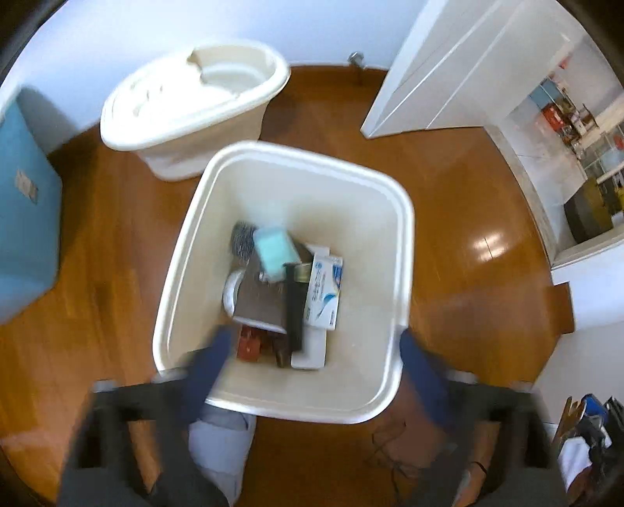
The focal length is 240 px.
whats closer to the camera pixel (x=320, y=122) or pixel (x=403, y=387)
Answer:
Pixel (x=403, y=387)
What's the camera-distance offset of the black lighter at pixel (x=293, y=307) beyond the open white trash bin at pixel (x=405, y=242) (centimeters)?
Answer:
10.7 centimeters
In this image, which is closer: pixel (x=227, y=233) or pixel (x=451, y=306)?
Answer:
Pixel (x=227, y=233)
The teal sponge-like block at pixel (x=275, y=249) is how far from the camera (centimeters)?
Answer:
34.9 centimeters
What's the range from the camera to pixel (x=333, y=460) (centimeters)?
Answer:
37.4 centimeters
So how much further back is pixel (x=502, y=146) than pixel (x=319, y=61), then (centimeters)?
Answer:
23.3 centimeters
